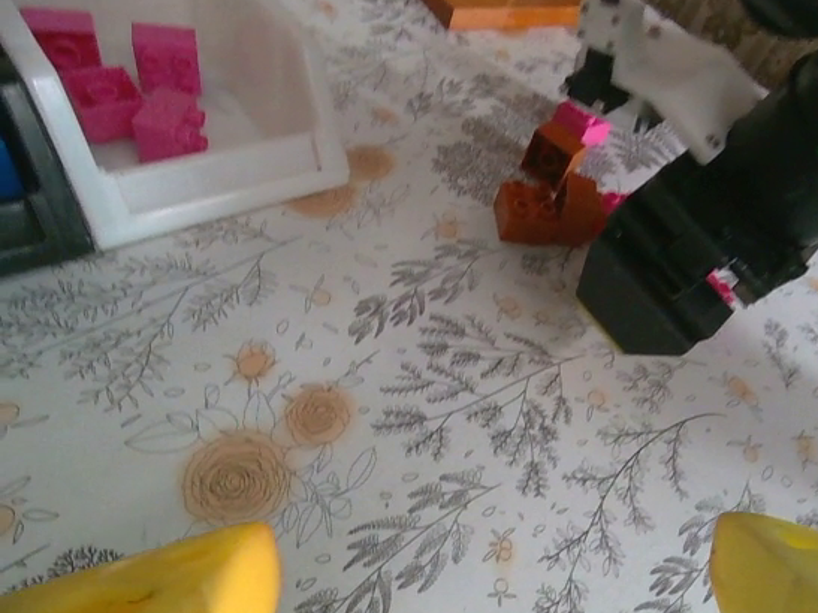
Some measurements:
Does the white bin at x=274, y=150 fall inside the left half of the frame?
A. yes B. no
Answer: A
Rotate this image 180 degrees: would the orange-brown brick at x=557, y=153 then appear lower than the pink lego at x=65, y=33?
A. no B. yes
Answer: A
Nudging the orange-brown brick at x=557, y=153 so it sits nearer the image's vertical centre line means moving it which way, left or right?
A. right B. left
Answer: B
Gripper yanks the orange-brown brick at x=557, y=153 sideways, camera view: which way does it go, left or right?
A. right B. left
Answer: B
